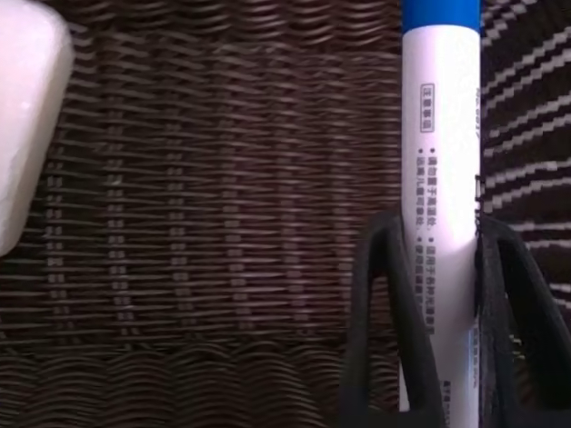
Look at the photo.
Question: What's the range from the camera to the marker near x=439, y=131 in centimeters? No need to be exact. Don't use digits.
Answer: eleven centimetres

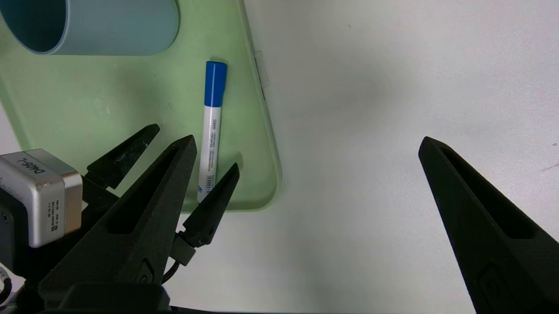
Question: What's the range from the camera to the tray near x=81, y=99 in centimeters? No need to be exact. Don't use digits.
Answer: thirty-four centimetres

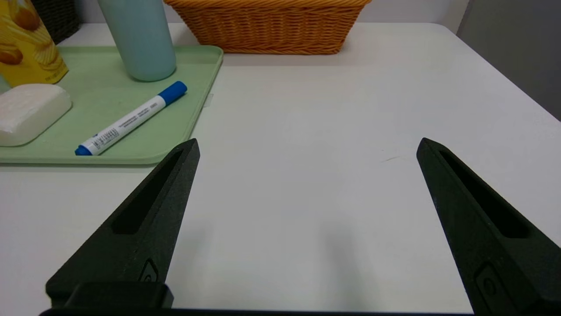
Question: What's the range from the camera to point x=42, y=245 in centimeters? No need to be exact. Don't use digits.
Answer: twenty centimetres

